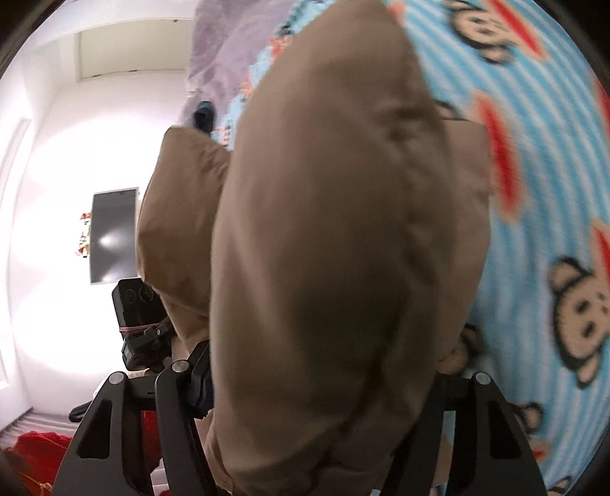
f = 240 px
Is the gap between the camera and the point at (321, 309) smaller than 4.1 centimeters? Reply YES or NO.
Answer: NO
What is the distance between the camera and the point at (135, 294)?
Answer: 23.1 centimeters
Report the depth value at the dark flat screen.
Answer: 132.1 centimeters
